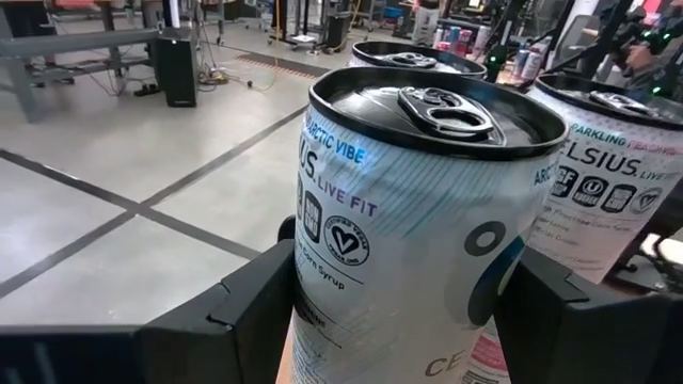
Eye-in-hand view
The distance from the gripper fingertips to the white can is what?
Options: 7.0 cm | 18.0 cm | 4.4 cm | 11.3 cm
4.4 cm
